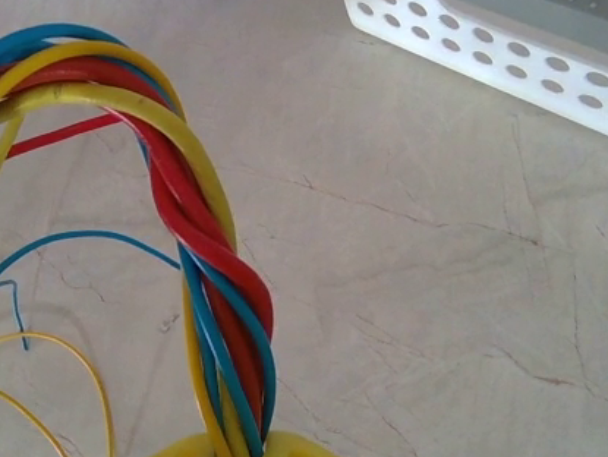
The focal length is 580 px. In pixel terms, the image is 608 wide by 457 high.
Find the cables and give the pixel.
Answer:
[219, 243]

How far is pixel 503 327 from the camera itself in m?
0.230

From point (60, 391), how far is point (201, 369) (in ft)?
0.708

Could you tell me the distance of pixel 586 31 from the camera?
182mm

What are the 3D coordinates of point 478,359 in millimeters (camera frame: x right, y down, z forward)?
(66, 50, 227)

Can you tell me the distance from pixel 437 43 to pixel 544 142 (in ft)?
0.201

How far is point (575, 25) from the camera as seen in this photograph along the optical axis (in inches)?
7.21

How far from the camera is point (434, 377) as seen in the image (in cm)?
22.8

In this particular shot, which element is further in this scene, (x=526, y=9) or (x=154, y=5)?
(x=154, y=5)

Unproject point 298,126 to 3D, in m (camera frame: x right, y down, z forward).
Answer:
(-0.004, -0.049, 0.283)

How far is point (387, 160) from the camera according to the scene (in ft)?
0.873

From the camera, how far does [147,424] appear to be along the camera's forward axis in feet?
0.804

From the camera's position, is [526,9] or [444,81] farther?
[444,81]

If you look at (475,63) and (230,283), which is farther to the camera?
(475,63)

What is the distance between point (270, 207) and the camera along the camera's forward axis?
0.888 feet

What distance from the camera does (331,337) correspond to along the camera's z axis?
9.53 inches

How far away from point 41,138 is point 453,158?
22.5cm

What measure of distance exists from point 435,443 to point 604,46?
144 millimetres
